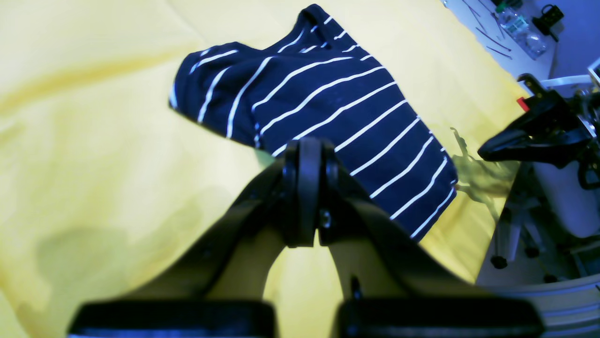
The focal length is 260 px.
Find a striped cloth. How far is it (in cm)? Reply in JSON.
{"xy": [309, 87], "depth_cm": 28.5}
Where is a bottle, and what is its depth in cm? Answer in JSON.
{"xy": [513, 21], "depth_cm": 69.5}
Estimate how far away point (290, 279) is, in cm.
21.0
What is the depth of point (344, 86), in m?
0.31
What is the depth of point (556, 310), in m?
0.26
